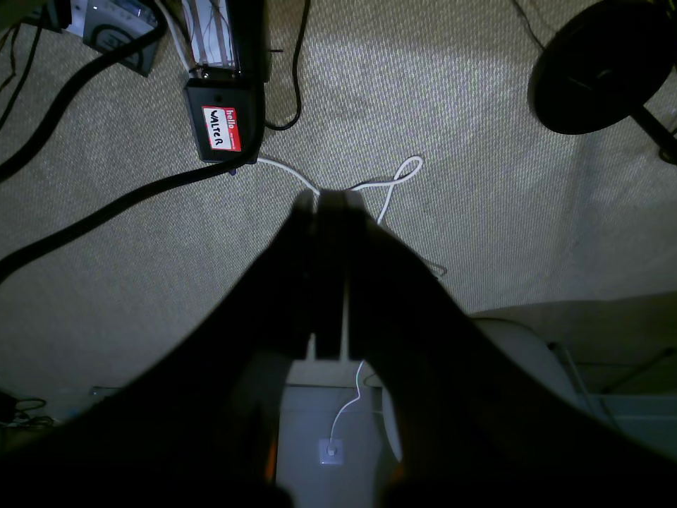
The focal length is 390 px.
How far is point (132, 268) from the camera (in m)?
1.048
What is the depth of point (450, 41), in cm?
65.2
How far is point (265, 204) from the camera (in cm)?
90.7
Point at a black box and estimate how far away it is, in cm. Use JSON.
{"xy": [219, 128], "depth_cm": 65.4}
